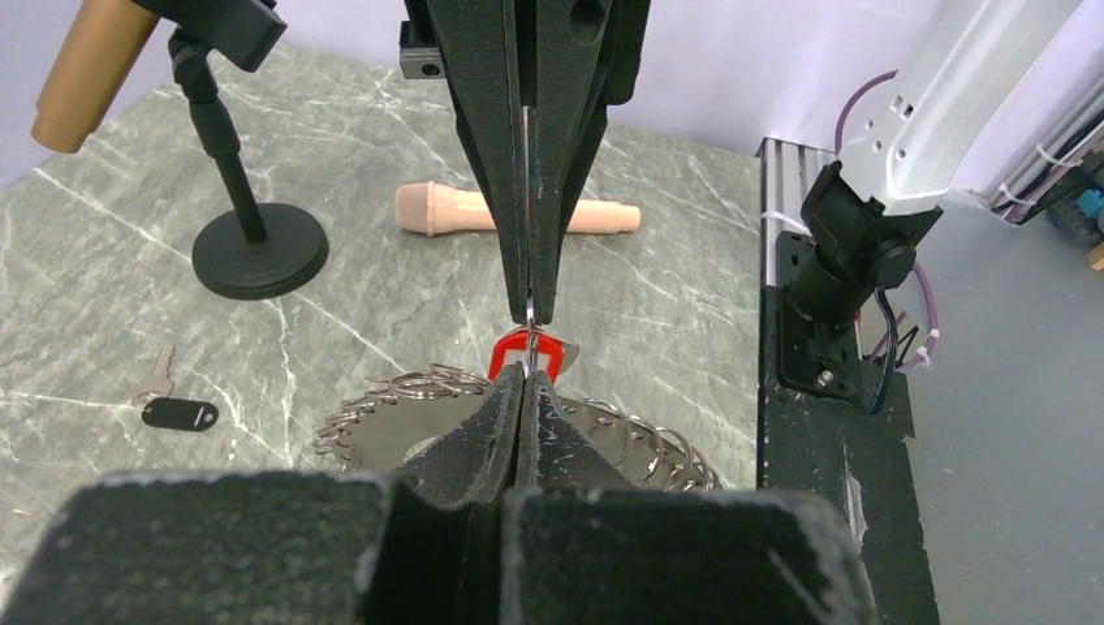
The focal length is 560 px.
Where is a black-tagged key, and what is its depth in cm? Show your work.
Pixel: (171, 413)
Edges: (143, 409), (216, 419)
Span in the image = sqrt((216 - 143)^2 + (419 - 409)^2) = 74 px
Actual span: about 4.9 cm
Distance = focal length * actual span / span in the image = 560 * 4.9 / 74 = 37.1 cm
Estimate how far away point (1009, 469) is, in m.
0.442
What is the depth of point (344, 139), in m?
0.620
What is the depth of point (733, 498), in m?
0.033
